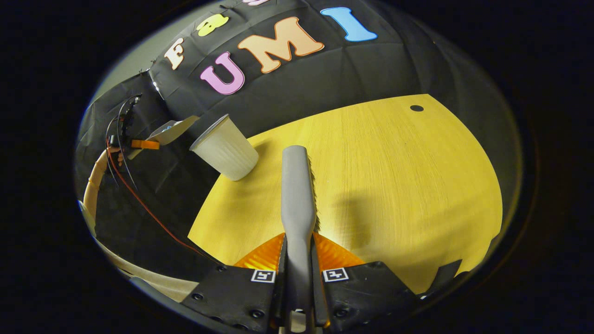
**Question:** Which sits closer to the camera, pixel (267, 250) or pixel (243, 277), in this frame? Tell me briefly.
**Answer:** Pixel (243, 277), by the look of it.

**Question:** please estimate depth for pixel (277, 262)
I need it in mm. Tell me briefly.
**Answer:** Estimated at 86 millimetres.

**Question:** Give the depth of pixel (306, 254) relative to the camera. I need it in mm. Tell me briefly.
**Answer:** Looks like 100 millimetres.

**Question:** Quick one: depth of pixel (310, 270) in mm? Tell me briefly.
**Answer:** I'd say 88 millimetres.

